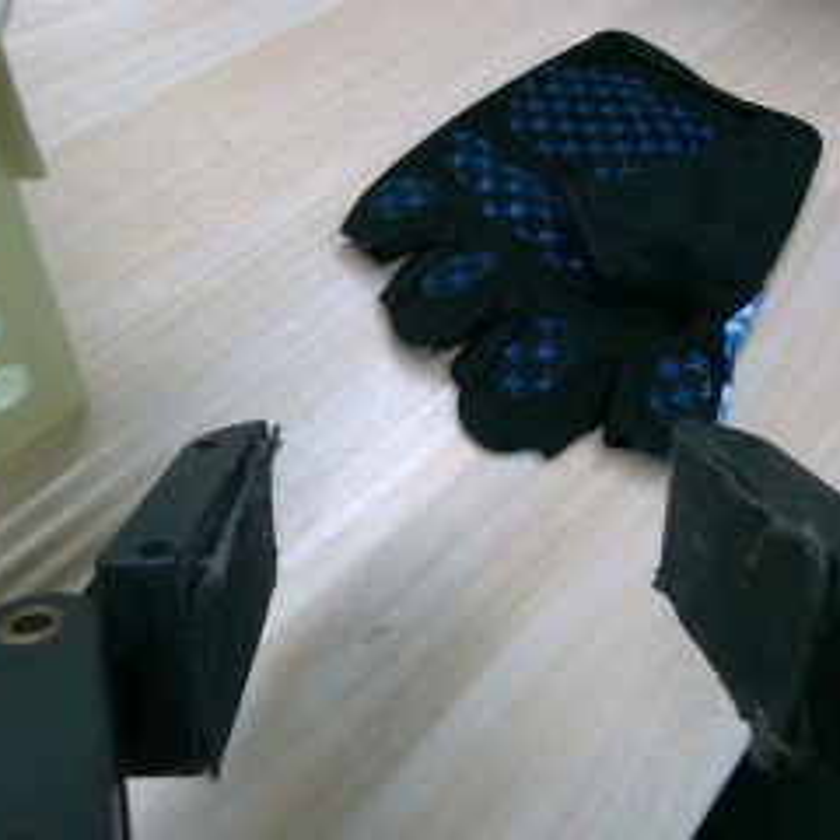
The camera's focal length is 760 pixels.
**Question:** how wide would u say the glove is
**Answer:** 8.5 cm

**Question:** Camera-to-glove range?
**Answer:** 16.2 cm

